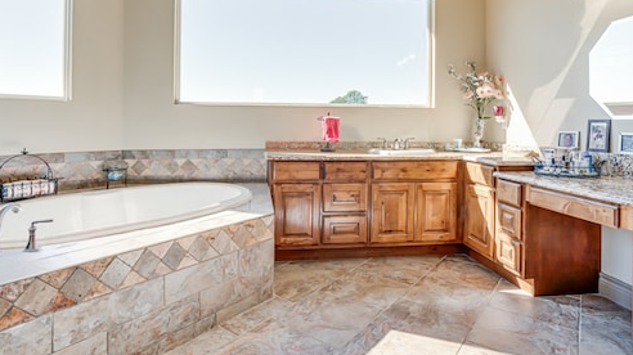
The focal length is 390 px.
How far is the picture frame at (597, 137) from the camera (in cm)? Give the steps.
Edges: (598, 119), (598, 152)
Physical span ≈ 21.2 cm
Span in pixels = 152 - 119 = 33 px
Depth = focal length × physical span / span in pixels = 390 × 21.2 / 33 = 250.5 cm
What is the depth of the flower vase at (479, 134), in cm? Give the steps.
Edges: (480, 118), (477, 147)
Physical span ≈ 27.0 cm
Span in pixels = √((480 - 477)² + (147 - 118)²) = 29 px
Depth = focal length × physical span / span in pixels = 390 × 27.0 / 29 = 363.1 cm
